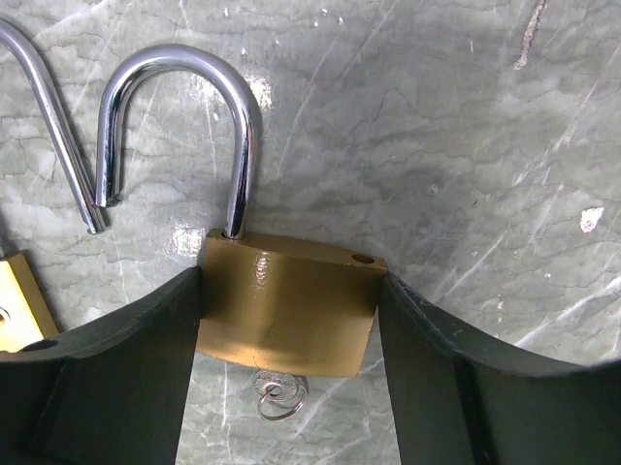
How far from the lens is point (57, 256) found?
0.497 ft

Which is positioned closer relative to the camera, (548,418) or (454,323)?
(548,418)

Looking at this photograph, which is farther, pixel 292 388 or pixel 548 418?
pixel 292 388

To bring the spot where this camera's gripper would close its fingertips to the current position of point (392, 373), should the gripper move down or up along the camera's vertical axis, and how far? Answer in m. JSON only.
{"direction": "down", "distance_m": 0.028}

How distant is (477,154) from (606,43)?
0.176 feet

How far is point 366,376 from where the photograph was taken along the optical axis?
6.73 inches

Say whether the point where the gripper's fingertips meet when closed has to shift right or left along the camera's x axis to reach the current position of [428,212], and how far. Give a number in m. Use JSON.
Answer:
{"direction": "right", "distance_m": 0.052}

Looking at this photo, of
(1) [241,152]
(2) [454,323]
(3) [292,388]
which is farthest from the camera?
(3) [292,388]

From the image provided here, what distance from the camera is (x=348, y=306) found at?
0.141 meters

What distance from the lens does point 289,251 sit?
136 mm

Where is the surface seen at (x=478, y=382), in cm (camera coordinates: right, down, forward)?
(2.8, 2.5, 6.3)

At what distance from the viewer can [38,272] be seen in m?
0.153

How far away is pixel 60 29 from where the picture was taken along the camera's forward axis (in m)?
0.125

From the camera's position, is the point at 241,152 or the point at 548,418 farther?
the point at 241,152

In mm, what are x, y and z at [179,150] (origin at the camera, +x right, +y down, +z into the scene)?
(-48, -31, 138)

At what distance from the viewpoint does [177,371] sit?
11.5 centimetres

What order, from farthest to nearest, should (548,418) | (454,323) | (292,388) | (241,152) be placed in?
(292,388)
(241,152)
(454,323)
(548,418)

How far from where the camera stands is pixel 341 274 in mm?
136

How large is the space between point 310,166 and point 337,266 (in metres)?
0.038

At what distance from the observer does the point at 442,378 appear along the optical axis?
0.258 feet

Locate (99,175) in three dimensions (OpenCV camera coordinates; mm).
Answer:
(-77, -22, 138)

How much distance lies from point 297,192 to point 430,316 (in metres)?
0.068

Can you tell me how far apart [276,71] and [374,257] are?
7.8cm

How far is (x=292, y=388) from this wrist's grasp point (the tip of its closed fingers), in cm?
5.8

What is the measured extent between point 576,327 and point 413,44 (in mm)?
138

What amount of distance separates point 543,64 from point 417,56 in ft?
0.144

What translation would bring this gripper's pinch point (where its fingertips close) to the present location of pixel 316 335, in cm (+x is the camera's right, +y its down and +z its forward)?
(0.9, 2.0, -0.7)
